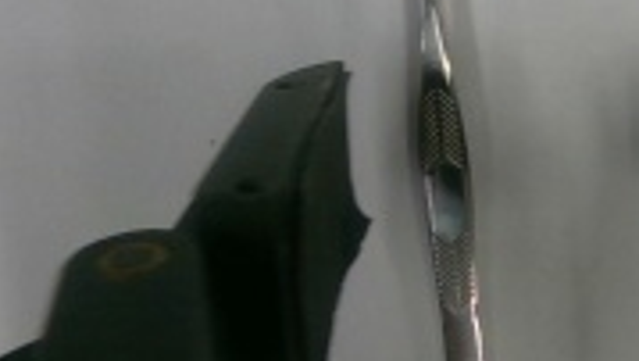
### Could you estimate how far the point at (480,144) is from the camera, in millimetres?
approx. 114 mm

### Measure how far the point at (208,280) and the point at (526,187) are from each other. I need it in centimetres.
approx. 5.8 cm

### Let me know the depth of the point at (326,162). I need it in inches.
approx. 3.5 in

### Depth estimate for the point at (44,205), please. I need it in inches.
approx. 5.0 in

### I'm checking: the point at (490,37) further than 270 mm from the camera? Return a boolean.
false

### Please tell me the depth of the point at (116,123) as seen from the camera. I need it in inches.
approx. 4.8 in

